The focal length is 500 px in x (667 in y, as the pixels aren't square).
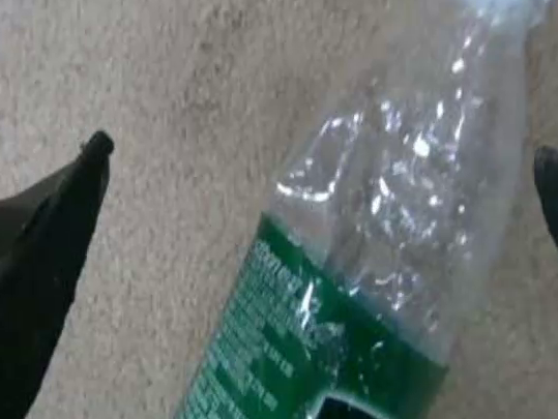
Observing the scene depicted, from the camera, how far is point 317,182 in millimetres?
129

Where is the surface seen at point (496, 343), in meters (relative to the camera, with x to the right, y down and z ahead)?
(0.064, 0.030, 0.150)

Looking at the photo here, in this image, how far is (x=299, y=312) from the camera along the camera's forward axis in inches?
4.70

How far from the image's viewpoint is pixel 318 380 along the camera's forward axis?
4.62 inches

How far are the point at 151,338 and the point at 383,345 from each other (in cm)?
9.8

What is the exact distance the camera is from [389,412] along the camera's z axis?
0.391 ft

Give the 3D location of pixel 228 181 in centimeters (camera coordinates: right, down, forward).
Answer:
(-1.7, -0.7, 17.7)

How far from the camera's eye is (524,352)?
0.482ft

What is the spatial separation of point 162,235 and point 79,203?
0.078 m

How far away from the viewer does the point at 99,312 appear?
19.2 cm

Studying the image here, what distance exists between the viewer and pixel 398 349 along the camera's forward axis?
0.119 metres

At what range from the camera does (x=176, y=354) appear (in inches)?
7.19

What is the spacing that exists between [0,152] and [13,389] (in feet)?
0.464

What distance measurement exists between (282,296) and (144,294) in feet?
0.269

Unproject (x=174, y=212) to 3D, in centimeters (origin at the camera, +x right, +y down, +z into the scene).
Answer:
(-3.7, 0.1, 18.3)

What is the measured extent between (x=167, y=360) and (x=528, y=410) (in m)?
0.118

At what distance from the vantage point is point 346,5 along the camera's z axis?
0.163 m

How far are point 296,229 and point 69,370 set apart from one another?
4.60 inches
